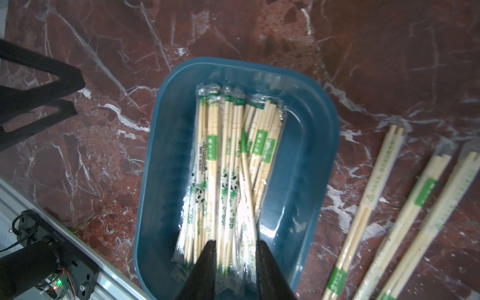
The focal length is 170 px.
what is distance of the green label at (429, 184) to the camera
Give it in inches. Reply in plain English. In this image, the depth of the green label at (429, 184) is roughly 6.3 inches.
L/R offset to the green label at (429, 184) from the tips, in inches? Reply in plain English. The side offset from the fingertips to the green label at (429, 184) works out to 7.2 inches to the right.
